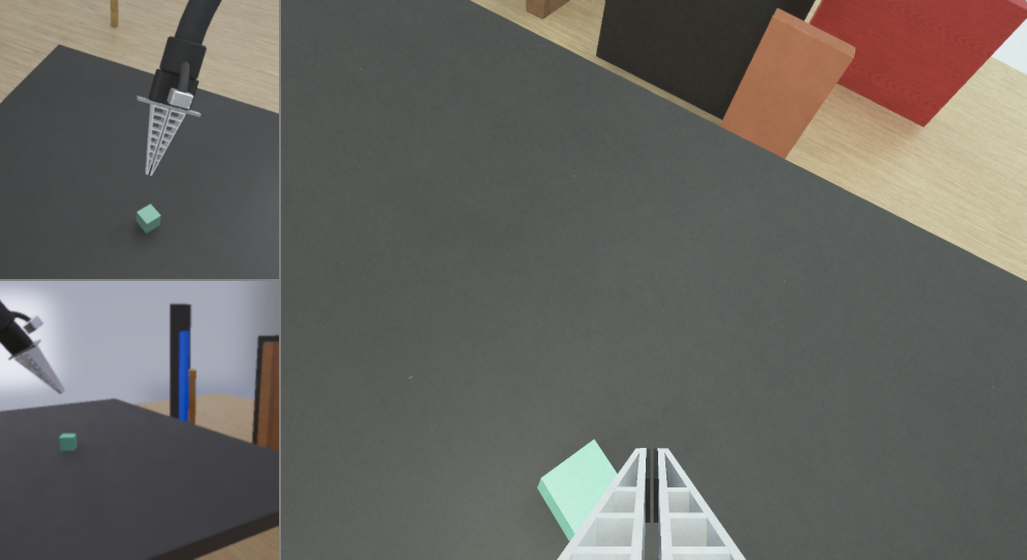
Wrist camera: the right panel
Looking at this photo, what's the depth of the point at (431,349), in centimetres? The depth is 27.3 centimetres.
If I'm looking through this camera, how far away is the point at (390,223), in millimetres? 313 millimetres from the camera.
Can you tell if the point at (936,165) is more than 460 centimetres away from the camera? nope
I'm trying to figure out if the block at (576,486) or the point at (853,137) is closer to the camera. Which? Closer: the block at (576,486)
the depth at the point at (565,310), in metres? Its depth is about 0.315 metres.
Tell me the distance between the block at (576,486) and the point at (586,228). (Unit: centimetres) It comes to 20.2 centimetres.
